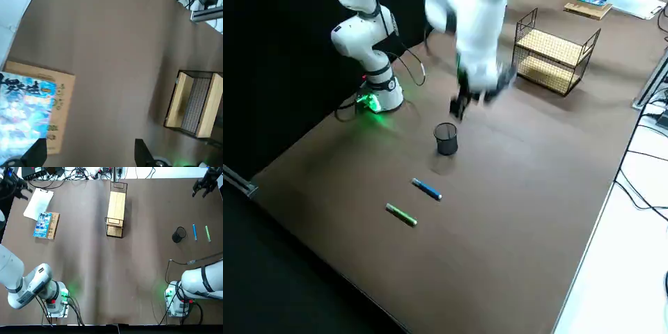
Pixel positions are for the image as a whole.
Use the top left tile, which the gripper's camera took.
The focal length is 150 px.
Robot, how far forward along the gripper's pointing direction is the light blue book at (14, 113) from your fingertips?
about 0.178 metres
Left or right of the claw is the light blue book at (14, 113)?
left
